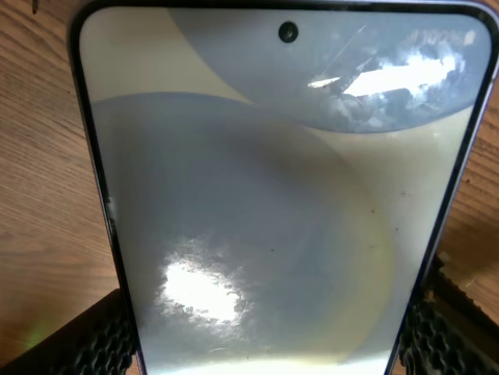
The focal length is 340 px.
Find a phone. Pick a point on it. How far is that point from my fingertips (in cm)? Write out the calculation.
Where the fingertips would meet: pixel (251, 308), depth ≈ 9.5 cm
Phone: pixel (282, 113), depth ≈ 6.4 cm
Ahead = object depth - fingertip depth = 6.4 - 9.5 = -3.1 cm
Right of the fingertips ≈ 0.6 cm
Down from the fingertips ≈ -4.8 cm
Distance = √(ahead² + right² + down²) = √((-3.1)² + 0.6² + (-4.8)²) = 5.7 cm
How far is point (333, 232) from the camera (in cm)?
7.8
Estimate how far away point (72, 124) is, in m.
0.202
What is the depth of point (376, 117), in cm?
6.4
